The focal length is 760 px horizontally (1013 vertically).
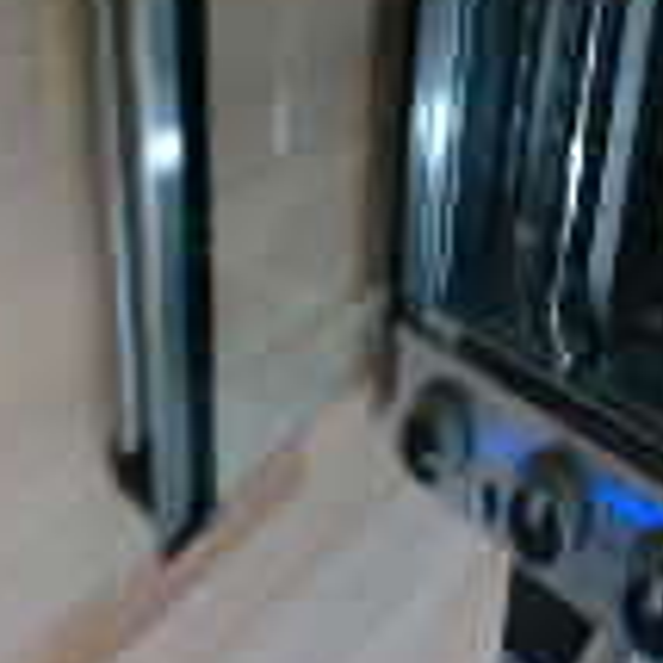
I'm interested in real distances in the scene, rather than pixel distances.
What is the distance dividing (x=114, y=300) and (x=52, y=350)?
26mm

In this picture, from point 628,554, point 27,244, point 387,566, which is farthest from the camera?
point 387,566

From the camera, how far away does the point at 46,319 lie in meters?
0.28

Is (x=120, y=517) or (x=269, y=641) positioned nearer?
(x=120, y=517)

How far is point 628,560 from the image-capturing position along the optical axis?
37.6 centimetres

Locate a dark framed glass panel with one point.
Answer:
(182,250)

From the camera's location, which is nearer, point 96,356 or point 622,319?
point 96,356

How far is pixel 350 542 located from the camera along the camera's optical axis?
0.49 m

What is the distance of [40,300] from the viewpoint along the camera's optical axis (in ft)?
0.90

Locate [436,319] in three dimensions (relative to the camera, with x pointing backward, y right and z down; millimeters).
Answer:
(-429, 59, -5)

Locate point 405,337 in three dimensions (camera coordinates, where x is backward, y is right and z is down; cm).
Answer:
(-43.9, 4.3, 0.3)

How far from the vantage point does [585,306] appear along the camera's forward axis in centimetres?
39.9

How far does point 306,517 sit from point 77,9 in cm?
25.5

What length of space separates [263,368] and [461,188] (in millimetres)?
152

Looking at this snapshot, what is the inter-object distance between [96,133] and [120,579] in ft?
0.49

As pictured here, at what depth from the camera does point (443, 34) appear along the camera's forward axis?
0.38 meters

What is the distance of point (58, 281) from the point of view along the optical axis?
27.7 centimetres

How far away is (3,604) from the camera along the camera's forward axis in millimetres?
291
